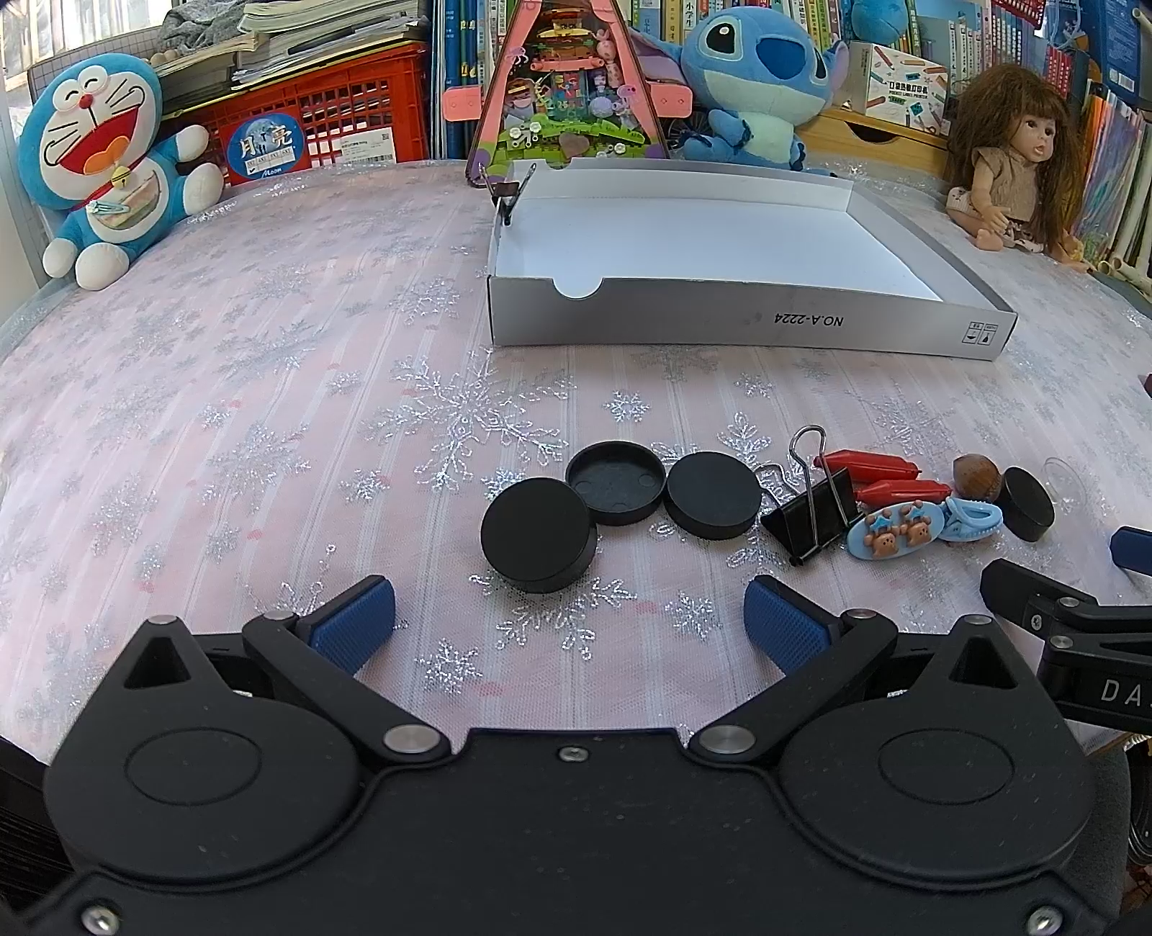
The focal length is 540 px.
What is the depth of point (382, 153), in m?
0.482
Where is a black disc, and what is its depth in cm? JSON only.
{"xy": [713, 495], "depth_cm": 17.3}
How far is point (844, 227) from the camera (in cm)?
37.9
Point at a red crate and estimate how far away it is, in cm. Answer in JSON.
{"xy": [325, 116], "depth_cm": 44.4}
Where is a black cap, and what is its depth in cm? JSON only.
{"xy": [616, 483], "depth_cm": 18.2}
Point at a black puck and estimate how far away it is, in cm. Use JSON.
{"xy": [538, 537], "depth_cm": 15.3}
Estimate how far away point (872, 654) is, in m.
0.075
